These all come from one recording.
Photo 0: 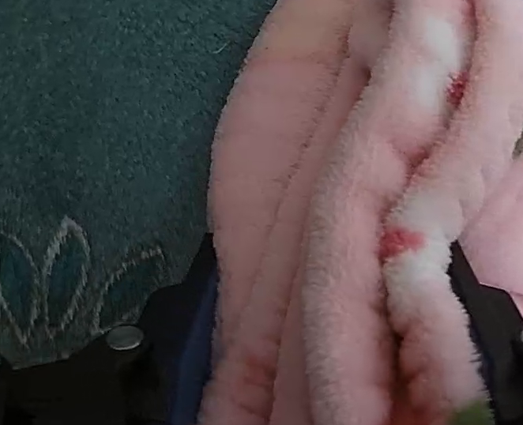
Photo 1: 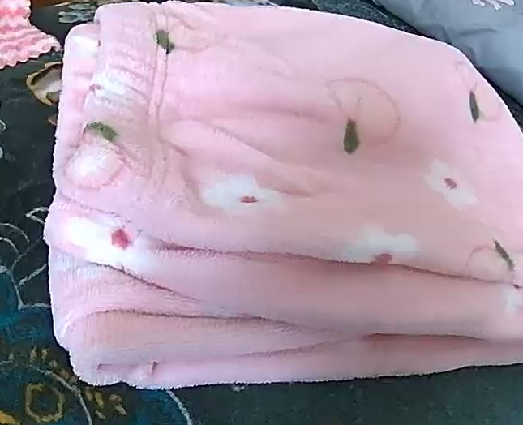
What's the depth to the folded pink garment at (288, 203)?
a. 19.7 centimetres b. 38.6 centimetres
a. 19.7 centimetres
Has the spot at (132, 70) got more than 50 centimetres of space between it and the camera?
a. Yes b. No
b. No
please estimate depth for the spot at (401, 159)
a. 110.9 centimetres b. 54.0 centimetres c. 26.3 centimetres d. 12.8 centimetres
c. 26.3 centimetres
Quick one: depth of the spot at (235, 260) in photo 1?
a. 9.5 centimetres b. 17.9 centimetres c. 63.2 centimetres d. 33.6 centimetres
b. 17.9 centimetres
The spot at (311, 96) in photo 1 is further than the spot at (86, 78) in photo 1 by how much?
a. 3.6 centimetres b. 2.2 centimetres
a. 3.6 centimetres
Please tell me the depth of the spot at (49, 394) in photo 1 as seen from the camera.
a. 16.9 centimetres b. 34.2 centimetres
a. 16.9 centimetres
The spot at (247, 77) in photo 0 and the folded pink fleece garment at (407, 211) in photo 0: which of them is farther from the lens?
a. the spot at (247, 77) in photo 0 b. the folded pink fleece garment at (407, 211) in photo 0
a. the spot at (247, 77) in photo 0
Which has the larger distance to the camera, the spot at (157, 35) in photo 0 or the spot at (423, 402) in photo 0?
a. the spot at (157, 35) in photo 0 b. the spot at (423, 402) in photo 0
a. the spot at (157, 35) in photo 0
